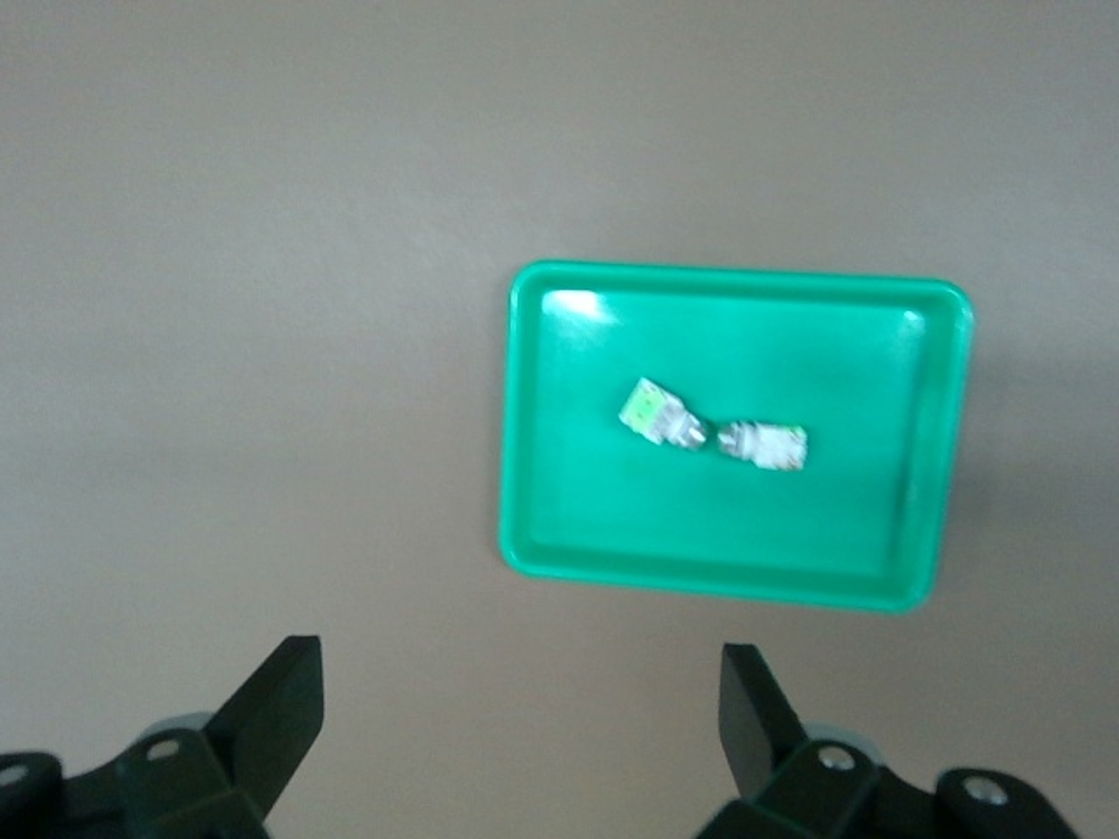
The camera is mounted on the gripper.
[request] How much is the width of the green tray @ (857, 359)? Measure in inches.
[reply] 13.4 inches
